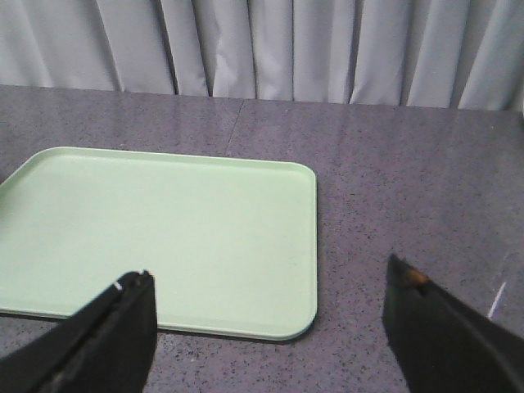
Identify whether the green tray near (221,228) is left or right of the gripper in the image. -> left
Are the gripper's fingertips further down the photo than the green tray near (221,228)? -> yes
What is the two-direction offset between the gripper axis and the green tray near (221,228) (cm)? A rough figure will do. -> left: 5 cm, then down: 13 cm
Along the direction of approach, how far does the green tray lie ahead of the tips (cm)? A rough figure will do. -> 30 cm
